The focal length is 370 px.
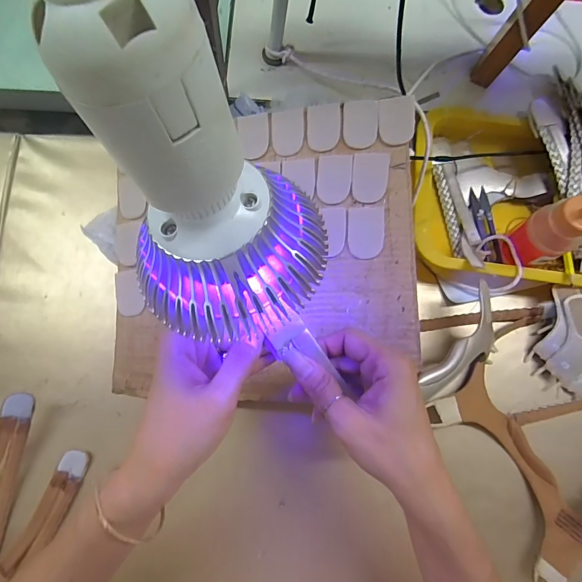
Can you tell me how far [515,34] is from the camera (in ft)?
1.226

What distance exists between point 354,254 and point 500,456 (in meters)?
0.257

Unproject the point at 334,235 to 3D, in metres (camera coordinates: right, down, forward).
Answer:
(0.041, -0.055, 0.355)

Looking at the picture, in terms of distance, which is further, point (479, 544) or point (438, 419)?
point (438, 419)

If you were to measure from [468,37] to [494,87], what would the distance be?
6.9cm

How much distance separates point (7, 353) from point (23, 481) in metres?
0.128

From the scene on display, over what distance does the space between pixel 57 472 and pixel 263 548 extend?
0.699ft

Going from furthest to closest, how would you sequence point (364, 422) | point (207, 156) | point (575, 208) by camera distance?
point (575, 208) > point (364, 422) > point (207, 156)

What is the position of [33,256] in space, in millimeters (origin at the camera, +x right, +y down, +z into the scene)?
(-289, -41, 409)

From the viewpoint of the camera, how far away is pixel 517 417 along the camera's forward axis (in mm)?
405

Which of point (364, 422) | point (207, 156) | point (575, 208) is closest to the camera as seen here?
point (207, 156)

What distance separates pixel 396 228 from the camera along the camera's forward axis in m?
0.346

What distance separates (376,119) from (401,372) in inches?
9.48

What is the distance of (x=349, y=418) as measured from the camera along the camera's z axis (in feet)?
0.815

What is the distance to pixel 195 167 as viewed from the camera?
4.00 inches

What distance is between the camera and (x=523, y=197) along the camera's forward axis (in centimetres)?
44.3

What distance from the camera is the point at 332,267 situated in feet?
1.167

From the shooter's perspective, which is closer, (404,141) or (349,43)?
(404,141)

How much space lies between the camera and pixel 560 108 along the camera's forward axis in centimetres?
43.4

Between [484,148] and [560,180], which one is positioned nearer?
[560,180]

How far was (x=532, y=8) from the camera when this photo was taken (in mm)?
348

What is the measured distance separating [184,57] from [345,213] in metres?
0.286

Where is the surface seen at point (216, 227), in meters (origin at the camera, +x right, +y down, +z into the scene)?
(-0.027, -0.024, 0.134)
